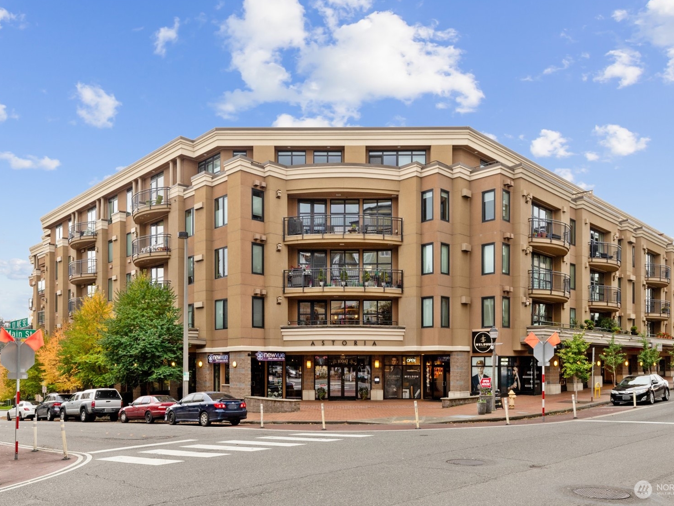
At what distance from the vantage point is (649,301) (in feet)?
195

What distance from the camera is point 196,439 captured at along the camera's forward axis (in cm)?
2028

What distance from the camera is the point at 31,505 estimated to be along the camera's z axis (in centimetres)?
1064

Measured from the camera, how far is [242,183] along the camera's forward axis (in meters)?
37.2

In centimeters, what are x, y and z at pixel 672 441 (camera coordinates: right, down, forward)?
(833, 468, 1654)

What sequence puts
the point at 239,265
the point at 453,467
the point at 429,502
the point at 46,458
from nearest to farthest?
the point at 429,502, the point at 453,467, the point at 46,458, the point at 239,265

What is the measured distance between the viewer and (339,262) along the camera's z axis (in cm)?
3956

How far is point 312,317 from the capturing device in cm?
3941

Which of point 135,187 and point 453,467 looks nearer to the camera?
point 453,467

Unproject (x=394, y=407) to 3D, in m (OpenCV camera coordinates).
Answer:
(2.85, 7.69, 33.25)

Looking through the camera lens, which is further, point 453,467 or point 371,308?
point 371,308

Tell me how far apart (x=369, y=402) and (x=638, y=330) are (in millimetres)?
28583

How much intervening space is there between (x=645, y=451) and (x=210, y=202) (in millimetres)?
29842

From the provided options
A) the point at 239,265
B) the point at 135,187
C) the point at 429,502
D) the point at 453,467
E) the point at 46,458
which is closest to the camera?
the point at 429,502

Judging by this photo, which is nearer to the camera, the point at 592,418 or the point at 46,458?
the point at 46,458

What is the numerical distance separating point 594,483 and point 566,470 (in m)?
1.32

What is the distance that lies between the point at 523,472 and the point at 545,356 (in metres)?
12.9

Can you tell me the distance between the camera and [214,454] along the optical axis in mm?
15953

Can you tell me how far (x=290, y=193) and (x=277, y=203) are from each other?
102 cm

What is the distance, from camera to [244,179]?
3728 cm

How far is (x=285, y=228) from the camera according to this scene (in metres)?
38.5

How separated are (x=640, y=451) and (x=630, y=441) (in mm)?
2116

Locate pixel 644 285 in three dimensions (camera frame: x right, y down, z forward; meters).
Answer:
(26.44, 2.76, 57.24)
